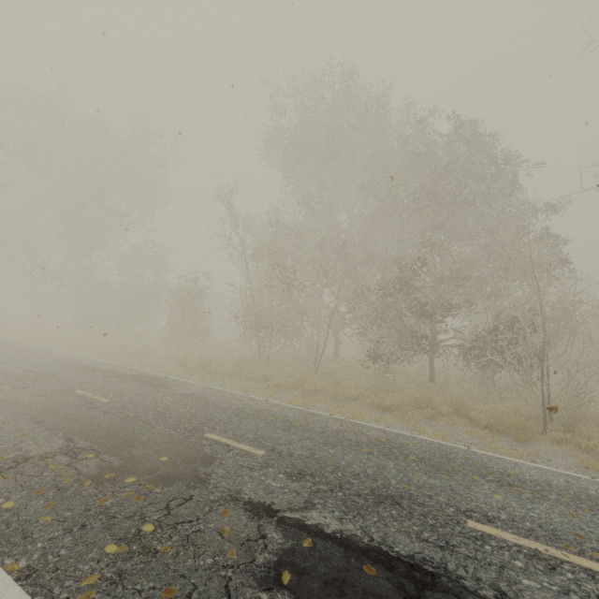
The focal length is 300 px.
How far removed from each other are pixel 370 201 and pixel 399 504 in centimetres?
1750

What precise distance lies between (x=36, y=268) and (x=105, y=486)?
24.7 m

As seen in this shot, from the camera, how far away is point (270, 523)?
13.0 ft

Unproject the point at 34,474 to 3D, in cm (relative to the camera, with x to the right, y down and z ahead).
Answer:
(-410, 270, 463)

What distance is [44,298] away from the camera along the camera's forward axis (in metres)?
28.0

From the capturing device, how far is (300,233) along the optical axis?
18578mm

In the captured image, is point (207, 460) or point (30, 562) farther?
point (207, 460)

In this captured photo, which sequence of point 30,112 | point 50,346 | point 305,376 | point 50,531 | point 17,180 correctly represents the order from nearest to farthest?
point 50,531 → point 305,376 → point 50,346 → point 30,112 → point 17,180

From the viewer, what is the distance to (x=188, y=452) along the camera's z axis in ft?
18.5

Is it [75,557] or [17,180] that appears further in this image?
[17,180]

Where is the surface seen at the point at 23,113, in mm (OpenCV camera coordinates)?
(-18493, -12464, 20094)

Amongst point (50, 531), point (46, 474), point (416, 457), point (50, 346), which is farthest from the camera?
point (50, 346)

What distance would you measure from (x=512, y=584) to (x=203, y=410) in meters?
6.88

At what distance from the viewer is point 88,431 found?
6.15 m

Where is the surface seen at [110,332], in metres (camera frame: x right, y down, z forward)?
(-16.31, 2.87, 25.91)

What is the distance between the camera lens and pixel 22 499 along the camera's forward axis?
407 centimetres

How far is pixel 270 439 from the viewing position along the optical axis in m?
6.59

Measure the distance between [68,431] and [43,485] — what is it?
194cm

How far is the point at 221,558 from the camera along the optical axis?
3361 millimetres

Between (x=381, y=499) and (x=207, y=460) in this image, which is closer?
(x=381, y=499)

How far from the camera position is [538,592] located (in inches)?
127

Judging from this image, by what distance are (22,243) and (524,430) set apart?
31854mm

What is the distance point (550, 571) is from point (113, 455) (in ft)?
21.5
